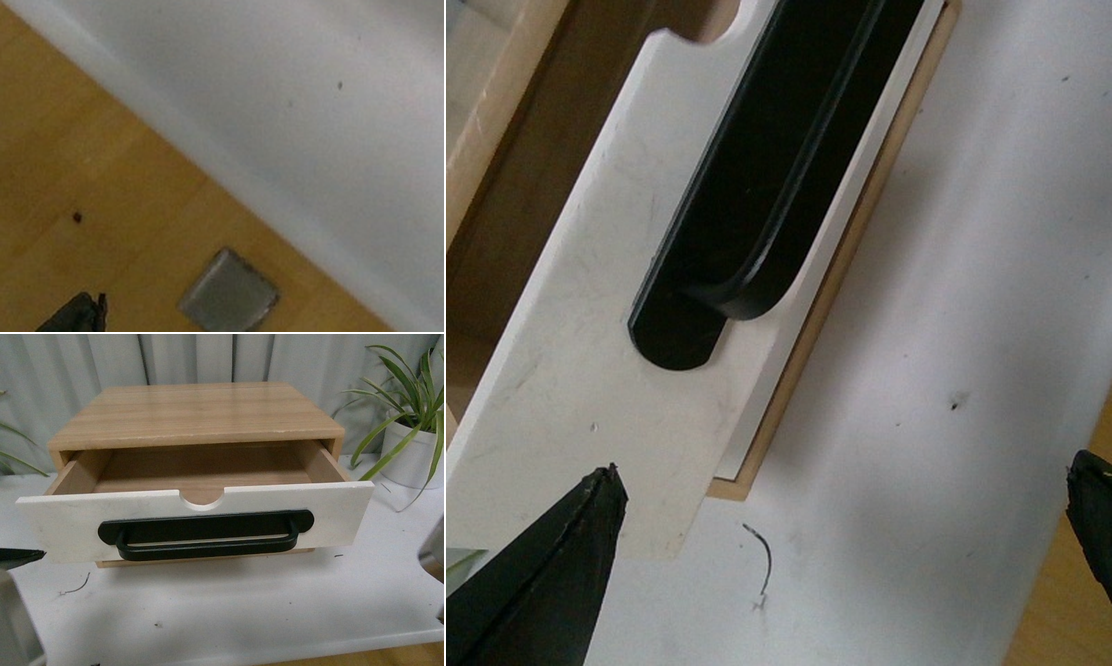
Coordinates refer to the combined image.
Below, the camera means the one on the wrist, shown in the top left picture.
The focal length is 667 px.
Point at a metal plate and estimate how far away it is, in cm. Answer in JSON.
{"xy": [227, 301], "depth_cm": 105.4}
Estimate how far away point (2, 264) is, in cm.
97.1
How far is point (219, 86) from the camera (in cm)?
28.4
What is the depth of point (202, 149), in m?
0.27
